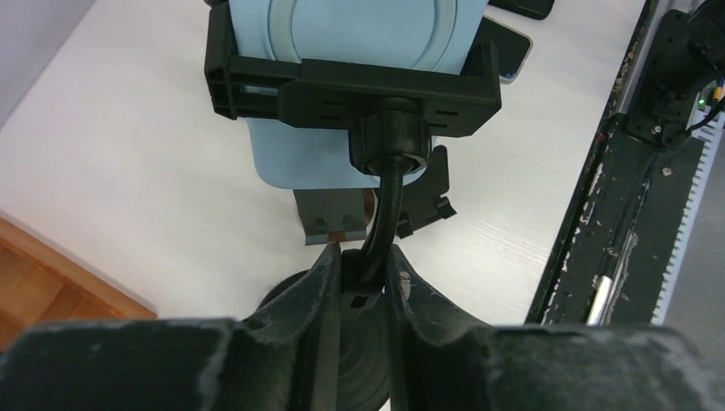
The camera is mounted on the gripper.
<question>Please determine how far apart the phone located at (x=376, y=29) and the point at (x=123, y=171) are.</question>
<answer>About 47.3 centimetres.</answer>
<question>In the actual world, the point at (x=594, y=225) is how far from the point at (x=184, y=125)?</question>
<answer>About 53.2 centimetres.</answer>
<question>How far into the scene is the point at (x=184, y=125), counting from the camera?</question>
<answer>About 47.6 centimetres.</answer>
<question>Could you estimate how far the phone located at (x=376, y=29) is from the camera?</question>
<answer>About 10.8 centimetres.</answer>
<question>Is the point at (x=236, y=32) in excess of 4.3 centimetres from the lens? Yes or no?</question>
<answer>Yes.</answer>
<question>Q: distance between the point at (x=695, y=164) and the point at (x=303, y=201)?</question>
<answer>About 48.9 centimetres.</answer>
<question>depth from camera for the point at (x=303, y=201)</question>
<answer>About 37.5 centimetres.</answer>
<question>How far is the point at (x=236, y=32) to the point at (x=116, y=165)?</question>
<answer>About 45.9 centimetres.</answer>
